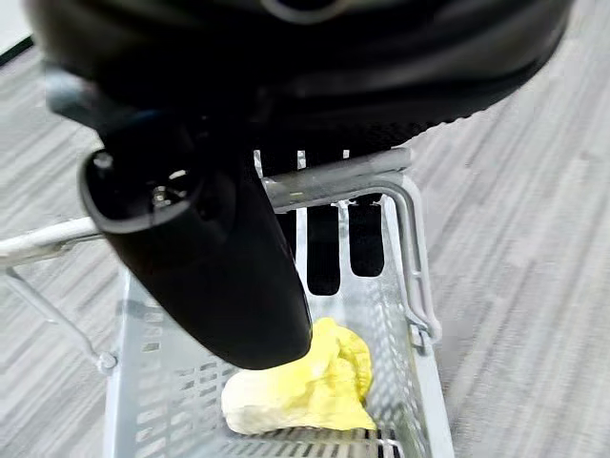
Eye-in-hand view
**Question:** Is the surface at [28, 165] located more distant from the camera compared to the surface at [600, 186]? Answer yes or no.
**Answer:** Yes.

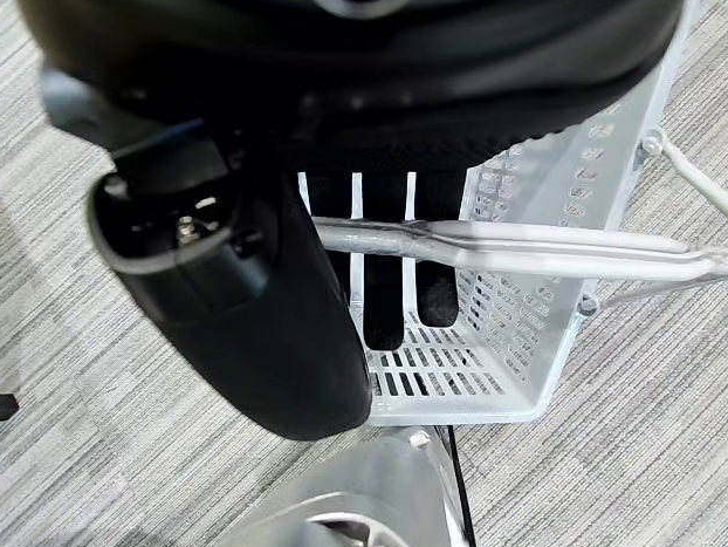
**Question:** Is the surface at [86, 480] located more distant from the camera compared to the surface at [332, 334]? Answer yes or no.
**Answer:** Yes.

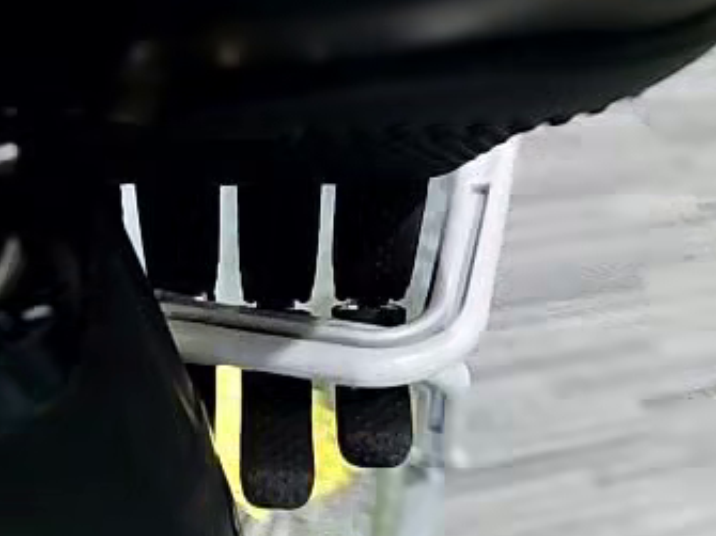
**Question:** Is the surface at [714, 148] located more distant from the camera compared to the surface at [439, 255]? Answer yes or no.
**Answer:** Yes.

